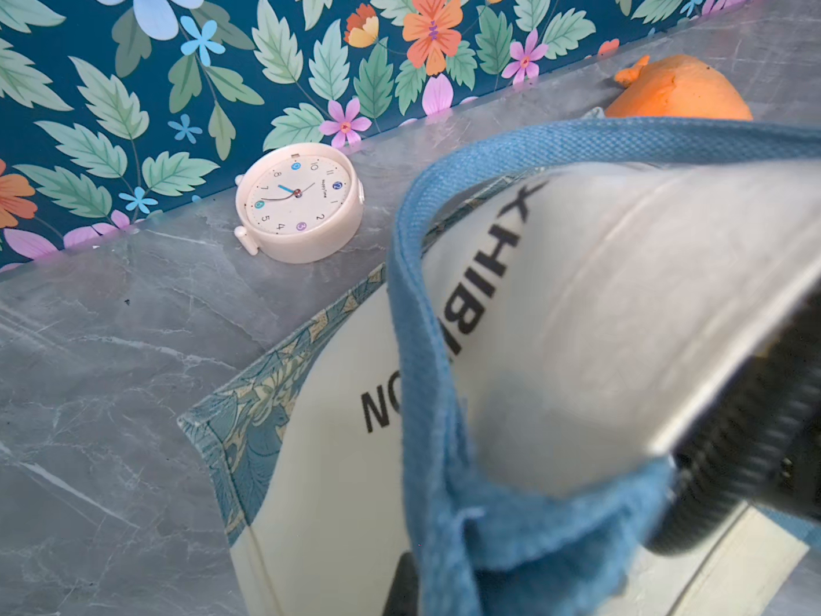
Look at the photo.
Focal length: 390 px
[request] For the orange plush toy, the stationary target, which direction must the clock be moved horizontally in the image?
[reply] right
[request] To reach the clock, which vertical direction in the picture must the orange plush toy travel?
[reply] down
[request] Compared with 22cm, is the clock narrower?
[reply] yes
